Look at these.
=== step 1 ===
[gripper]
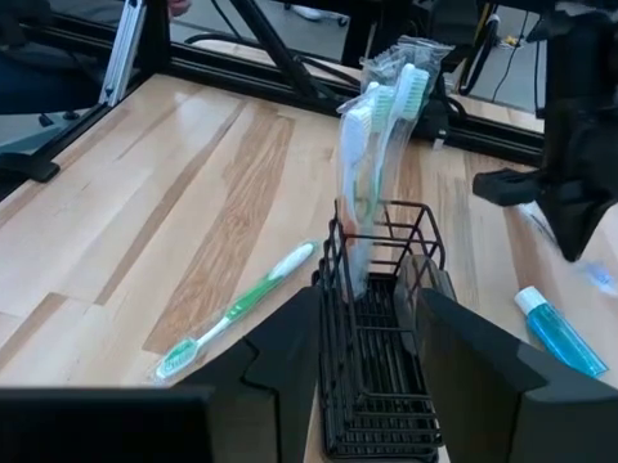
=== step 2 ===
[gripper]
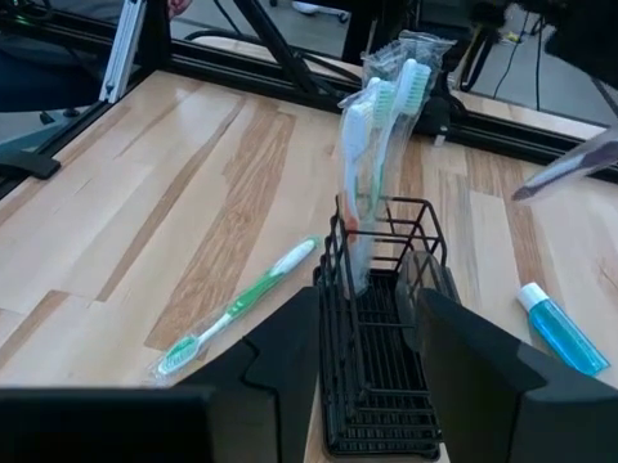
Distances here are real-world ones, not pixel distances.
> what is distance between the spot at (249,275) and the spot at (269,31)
Roughly 34.0cm.
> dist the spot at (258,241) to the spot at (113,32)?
Roughly 44.7cm.
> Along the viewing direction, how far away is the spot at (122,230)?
Roughly 38.6cm.
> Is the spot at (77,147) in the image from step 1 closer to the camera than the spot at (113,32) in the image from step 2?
Yep.
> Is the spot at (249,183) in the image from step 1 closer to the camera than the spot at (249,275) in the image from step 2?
Nope.
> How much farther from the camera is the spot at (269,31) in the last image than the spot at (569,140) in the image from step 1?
20.8cm.
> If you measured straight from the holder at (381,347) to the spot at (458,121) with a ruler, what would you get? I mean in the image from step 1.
Roughly 40.6cm.
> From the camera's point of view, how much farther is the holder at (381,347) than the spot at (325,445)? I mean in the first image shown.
Roughly 4.9cm.
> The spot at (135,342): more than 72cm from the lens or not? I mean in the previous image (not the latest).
Nope.
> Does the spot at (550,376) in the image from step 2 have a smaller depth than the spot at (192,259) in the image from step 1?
Yep.
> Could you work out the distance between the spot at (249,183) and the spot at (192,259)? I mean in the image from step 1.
Roughly 12.3cm.
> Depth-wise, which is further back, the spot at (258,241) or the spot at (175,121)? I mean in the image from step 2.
The spot at (175,121).
